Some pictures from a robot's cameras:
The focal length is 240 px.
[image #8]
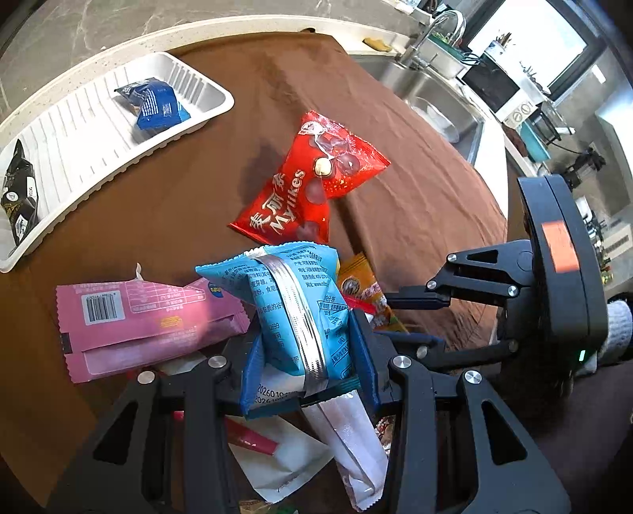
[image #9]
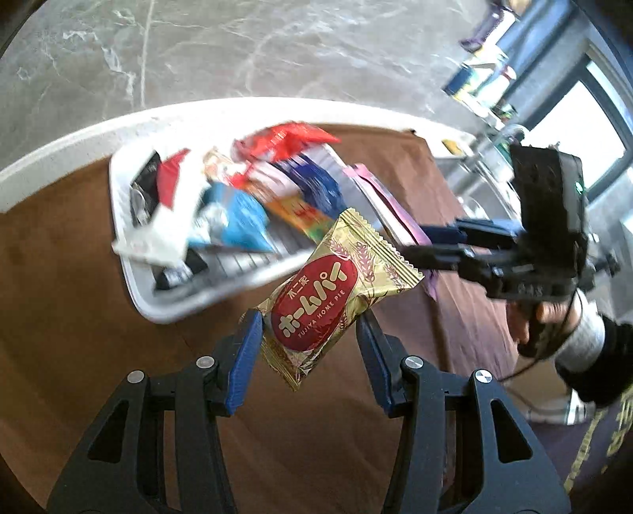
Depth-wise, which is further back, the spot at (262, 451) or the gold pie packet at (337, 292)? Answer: The spot at (262, 451).
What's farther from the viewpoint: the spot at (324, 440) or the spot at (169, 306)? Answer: The spot at (324, 440).
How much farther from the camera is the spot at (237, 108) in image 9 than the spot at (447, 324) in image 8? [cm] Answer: 3.6 cm.
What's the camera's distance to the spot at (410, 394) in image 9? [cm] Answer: 6.5 cm.
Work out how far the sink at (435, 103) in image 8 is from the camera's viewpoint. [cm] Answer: 89.3 cm.
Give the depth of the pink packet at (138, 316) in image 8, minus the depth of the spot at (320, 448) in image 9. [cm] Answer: -7.6 cm.
